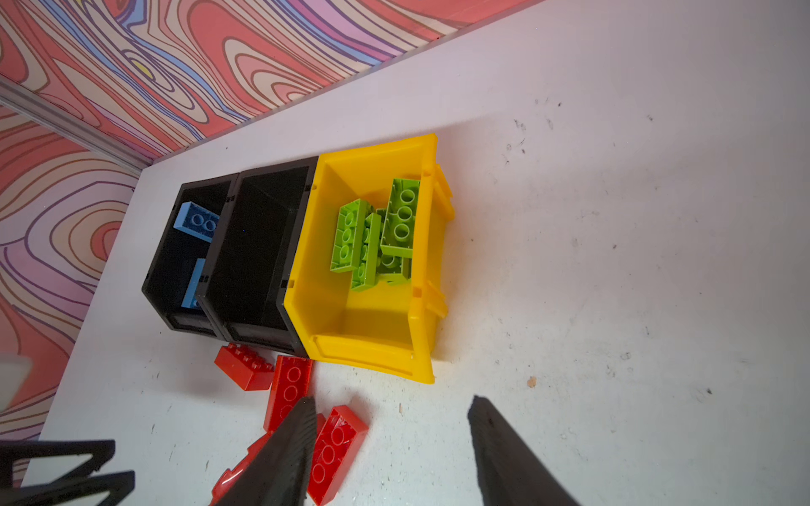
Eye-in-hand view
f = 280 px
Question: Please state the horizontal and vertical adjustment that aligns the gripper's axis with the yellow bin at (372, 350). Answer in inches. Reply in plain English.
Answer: Move 0.8 inches to the left and 3.3 inches down.

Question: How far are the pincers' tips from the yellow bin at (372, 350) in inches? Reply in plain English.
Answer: About 5.6 inches from the yellow bin at (372, 350).

